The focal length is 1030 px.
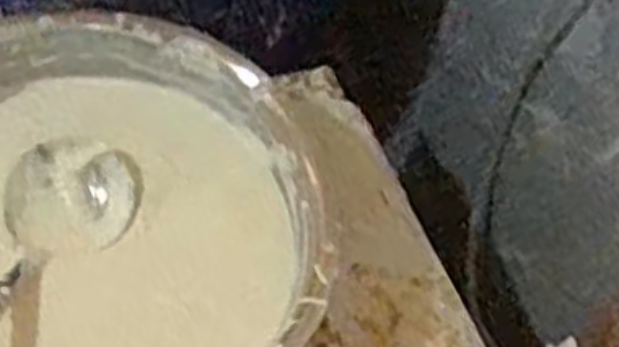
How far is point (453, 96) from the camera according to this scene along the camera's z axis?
1.154m

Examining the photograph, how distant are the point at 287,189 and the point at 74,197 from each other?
18.4cm

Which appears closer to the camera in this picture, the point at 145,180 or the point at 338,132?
the point at 145,180

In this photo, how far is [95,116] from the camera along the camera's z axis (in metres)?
0.911

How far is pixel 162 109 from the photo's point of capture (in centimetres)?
91.8

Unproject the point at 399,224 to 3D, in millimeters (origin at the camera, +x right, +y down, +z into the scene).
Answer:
(84, 47, 983)

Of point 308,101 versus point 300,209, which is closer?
point 300,209

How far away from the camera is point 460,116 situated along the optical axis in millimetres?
1150

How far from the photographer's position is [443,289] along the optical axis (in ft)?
3.159

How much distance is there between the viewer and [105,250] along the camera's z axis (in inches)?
35.09

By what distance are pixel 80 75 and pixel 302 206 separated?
233mm

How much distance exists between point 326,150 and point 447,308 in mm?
183

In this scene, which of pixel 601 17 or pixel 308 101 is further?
pixel 308 101

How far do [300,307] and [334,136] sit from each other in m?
0.253

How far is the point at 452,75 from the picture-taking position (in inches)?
45.11

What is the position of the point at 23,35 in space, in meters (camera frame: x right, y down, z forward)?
(-0.250, -0.121, 0.882)

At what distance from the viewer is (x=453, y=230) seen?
1169mm

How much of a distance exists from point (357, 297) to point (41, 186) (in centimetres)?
29.4

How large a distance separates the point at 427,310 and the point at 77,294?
0.313m

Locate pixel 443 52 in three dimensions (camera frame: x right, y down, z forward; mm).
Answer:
(148, -134, 1154)

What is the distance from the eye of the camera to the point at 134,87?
0.915 m
